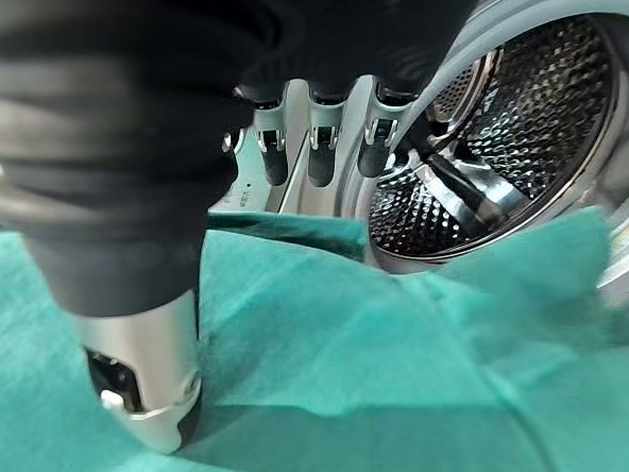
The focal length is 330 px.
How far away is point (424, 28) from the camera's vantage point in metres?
0.08

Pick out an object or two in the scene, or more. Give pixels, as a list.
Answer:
- cloth (370, 381)

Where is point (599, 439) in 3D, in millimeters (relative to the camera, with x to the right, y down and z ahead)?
(92, 66, 109)

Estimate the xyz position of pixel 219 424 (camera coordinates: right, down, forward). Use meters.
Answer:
(-0.027, 0.053, 0.090)

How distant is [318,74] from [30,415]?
4.48 inches

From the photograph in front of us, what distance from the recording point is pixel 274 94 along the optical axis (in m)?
0.13

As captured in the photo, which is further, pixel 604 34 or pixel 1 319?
pixel 604 34

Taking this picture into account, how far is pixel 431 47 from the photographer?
0.09 meters

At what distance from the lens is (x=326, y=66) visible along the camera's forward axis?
84 mm

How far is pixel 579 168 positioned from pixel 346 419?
0.55m

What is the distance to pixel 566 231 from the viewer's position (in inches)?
5.46

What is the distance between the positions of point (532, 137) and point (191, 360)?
60.6 cm

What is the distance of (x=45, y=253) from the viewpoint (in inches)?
2.05

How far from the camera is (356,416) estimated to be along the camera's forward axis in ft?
0.33

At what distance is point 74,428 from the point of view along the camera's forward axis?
0.08 meters

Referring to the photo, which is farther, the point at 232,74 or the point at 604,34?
the point at 604,34

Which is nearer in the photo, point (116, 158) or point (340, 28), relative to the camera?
point (116, 158)

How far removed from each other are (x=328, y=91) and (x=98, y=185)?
0.10m
